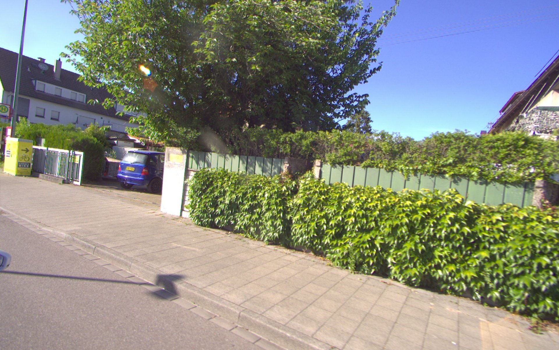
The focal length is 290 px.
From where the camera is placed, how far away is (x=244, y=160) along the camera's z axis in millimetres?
6331

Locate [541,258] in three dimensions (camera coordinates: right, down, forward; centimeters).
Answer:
(315, 88, 347)

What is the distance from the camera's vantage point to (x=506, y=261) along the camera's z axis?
371 centimetres

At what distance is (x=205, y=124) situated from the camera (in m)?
7.70

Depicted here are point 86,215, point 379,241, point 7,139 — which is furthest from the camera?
point 7,139

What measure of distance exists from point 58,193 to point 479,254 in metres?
11.2

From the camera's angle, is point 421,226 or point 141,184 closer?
point 421,226

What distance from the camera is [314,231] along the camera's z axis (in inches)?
199

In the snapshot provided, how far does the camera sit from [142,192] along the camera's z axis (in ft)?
36.5

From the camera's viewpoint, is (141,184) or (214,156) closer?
(214,156)

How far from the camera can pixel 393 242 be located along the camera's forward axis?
4.34 m

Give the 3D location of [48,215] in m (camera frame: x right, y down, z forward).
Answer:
(-5.31, 0.72, 6.56)

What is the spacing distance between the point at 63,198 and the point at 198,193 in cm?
490

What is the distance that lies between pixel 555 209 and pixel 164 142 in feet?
25.7

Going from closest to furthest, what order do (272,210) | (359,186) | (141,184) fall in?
(359,186) → (272,210) → (141,184)

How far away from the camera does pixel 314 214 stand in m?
5.09

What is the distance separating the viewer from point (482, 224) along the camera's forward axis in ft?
12.7

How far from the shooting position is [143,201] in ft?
29.9

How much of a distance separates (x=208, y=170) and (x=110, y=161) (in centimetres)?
1083

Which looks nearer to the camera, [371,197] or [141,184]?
[371,197]

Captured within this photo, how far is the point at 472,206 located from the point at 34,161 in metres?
16.3

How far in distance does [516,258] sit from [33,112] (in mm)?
43975

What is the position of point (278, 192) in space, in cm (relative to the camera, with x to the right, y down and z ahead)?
(-5, 18, 554)
